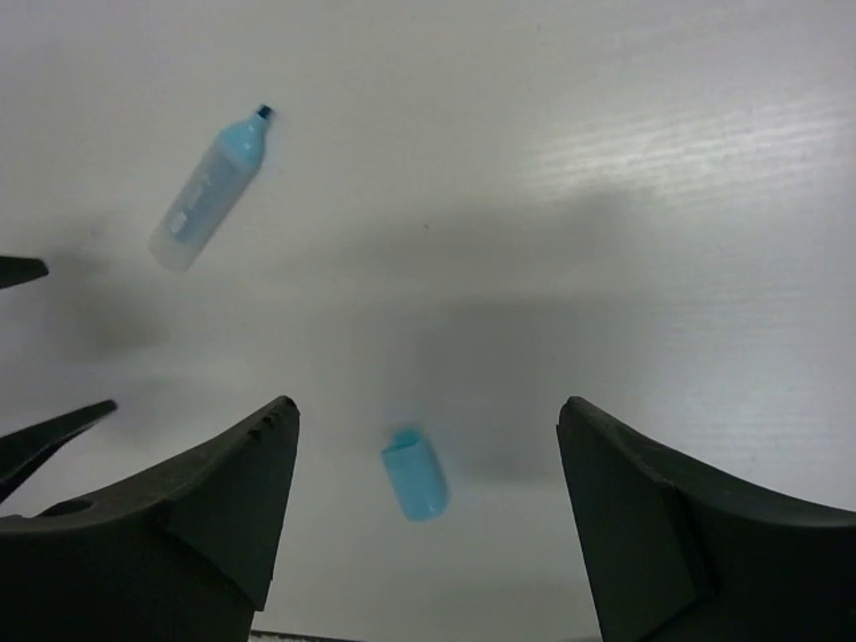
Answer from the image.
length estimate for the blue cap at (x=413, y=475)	0.047 meters
